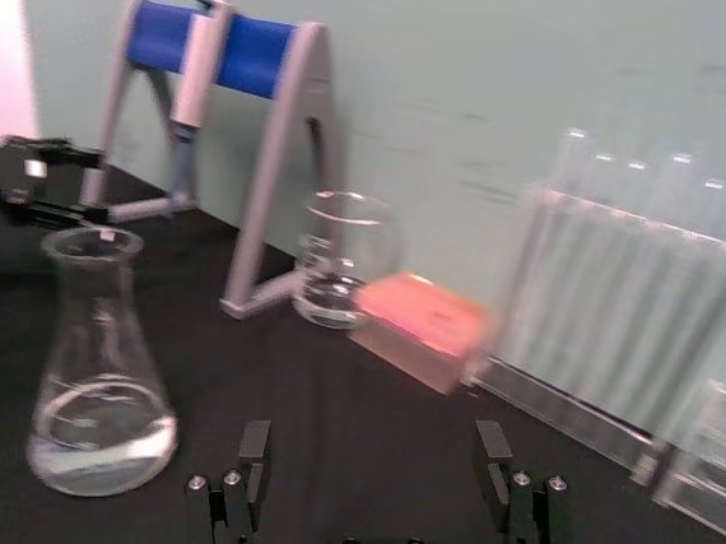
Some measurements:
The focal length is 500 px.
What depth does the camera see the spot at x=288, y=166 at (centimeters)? Approximately 61.3cm.
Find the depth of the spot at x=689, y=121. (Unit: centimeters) Approximately 36.2cm.
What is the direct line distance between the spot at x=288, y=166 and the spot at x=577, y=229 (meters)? Approximately 0.344m.
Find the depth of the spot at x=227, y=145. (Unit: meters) Approximately 0.670m.
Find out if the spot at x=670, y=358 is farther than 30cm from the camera Yep.
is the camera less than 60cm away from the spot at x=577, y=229 Yep.
